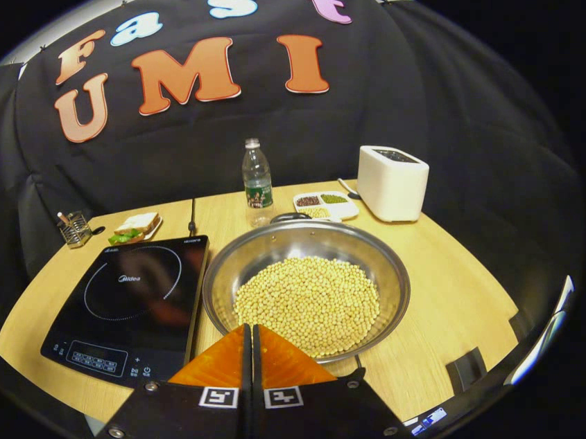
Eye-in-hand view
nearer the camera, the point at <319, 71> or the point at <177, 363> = The point at <177, 363>
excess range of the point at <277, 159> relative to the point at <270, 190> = 31 centimeters
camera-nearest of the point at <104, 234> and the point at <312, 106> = The point at <104, 234>
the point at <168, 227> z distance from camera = 55 centimeters
